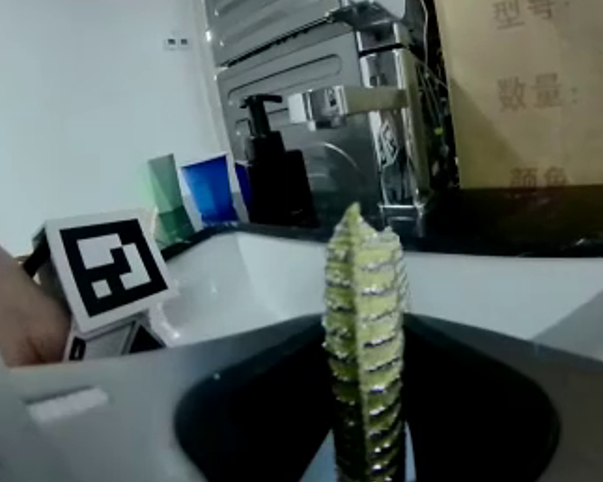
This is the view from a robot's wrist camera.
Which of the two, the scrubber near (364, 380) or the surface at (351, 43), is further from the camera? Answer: The surface at (351, 43) is more distant.
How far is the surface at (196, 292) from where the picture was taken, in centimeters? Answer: Close to 33.4cm.
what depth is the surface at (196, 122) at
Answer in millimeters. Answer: Close to 2239mm.
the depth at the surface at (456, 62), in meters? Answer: Around 0.199m.
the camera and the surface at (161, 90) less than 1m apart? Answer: no
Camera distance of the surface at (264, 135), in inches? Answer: Its depth is about 12.2in.
